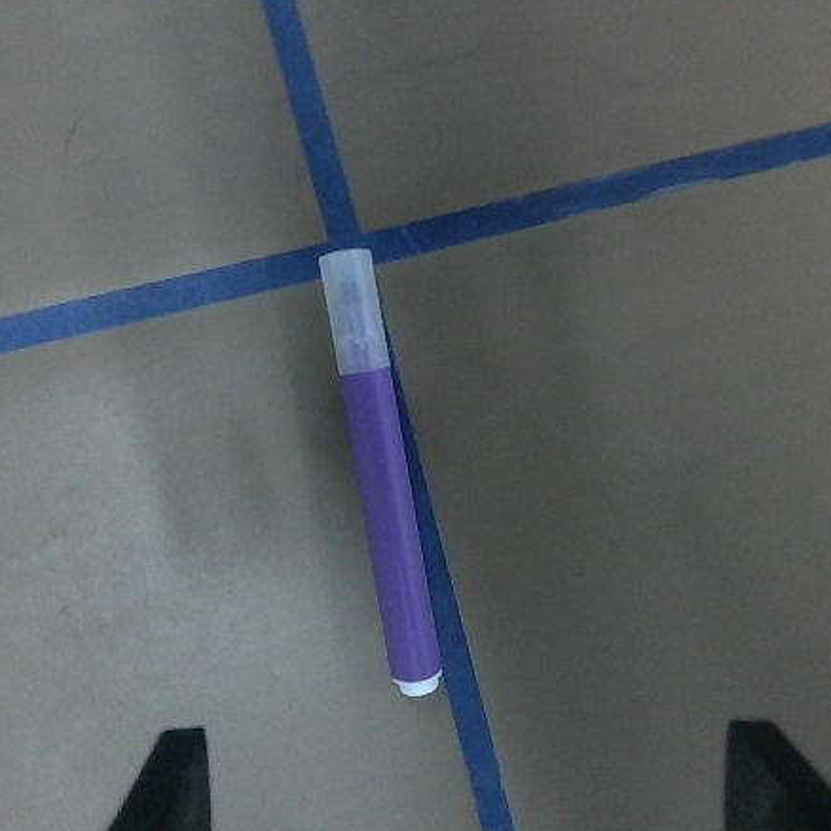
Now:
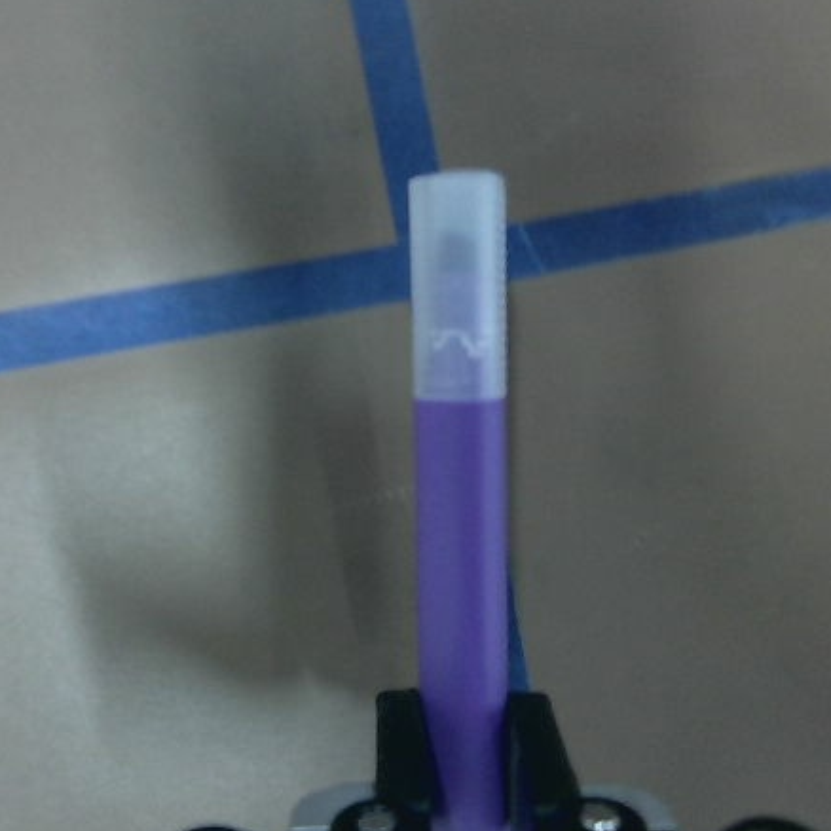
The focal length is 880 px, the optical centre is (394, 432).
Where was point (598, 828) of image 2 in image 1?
on the gripper
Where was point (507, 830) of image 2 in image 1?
on the gripper
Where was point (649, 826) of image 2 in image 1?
on the gripper
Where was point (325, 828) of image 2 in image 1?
on the gripper
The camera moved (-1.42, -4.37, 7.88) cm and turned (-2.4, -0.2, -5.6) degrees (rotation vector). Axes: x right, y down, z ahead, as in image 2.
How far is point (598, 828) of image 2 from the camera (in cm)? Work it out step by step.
In image 1: it moves with the camera, so can't triangulate
Depth by eye ≈ 11.1 cm
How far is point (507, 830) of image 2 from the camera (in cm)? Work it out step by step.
In image 1: it moves with the camera, so can't triangulate
Depth by eye ≈ 11.2 cm
